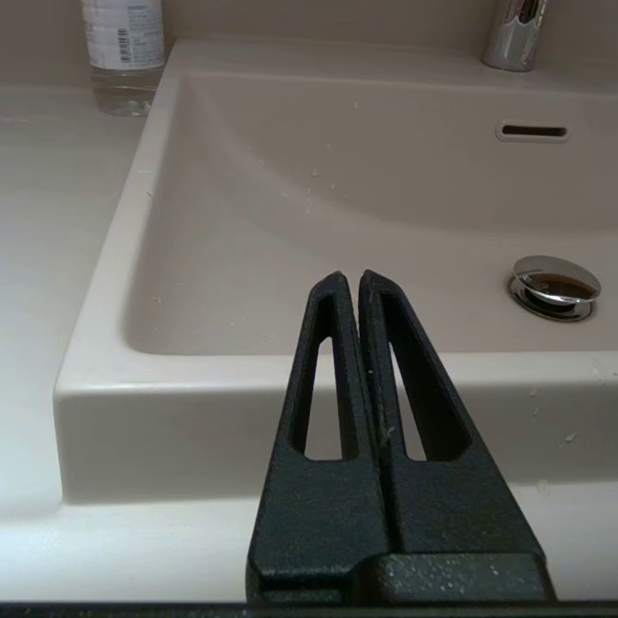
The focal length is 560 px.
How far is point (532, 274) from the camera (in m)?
0.450
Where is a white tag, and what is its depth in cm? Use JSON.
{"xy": [125, 37], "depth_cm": 46.4}
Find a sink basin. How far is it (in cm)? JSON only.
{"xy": [335, 157], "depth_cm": 47.7}
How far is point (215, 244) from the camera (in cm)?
35.3
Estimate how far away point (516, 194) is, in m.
0.506
